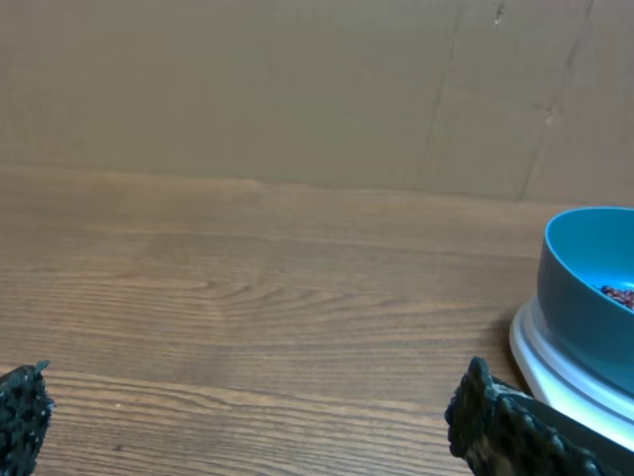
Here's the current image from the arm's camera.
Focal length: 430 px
Query: What up/down adjustment of the end effector, in its own frame, centers it on the white scale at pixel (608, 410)?
A. up: 13.7 centimetres B. down: 13.7 centimetres
Result: B
Query: How far would my fingertips travel in a straight line to get to the bright blue bowl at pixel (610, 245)?
A. 37.1 centimetres B. 20.3 centimetres
Result: A
Query: How much further along its pointing direction must the tool tip go to reach the level of the white scale?
A. 23.2 centimetres B. 11.8 centimetres
Result: B
Query: Looking at the image, is the white scale situated on the gripper's left or right?
A. left B. right
Result: B
